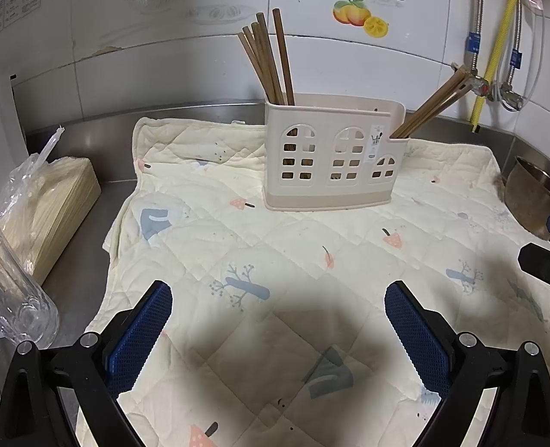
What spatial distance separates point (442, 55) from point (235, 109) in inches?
15.79

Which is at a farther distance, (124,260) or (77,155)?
(77,155)

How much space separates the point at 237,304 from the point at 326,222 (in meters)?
0.162

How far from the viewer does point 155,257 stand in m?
0.275

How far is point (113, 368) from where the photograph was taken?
0.191ft

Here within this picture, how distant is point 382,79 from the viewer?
0.383 m

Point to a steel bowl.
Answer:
(534, 197)

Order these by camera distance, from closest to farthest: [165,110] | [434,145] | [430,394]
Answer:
[430,394] → [165,110] → [434,145]

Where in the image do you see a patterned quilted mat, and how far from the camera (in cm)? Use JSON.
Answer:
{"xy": [275, 275], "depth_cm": 27.2}

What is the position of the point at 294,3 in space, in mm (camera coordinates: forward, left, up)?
(293, -29, 325)

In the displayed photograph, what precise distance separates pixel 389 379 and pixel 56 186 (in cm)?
46.7

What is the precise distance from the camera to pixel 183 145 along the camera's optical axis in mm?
372

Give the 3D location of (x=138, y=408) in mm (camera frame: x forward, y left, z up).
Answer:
(152, 108, -149)

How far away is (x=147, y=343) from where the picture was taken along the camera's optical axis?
0.083 m

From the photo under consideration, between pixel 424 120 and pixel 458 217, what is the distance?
17.7 centimetres

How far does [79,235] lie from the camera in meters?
0.309

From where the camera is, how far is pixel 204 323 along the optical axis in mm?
223

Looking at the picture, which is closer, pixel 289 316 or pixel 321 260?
pixel 289 316

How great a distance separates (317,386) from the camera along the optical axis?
183mm

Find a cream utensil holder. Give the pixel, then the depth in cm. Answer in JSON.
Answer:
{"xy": [331, 158], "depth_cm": 31.1}
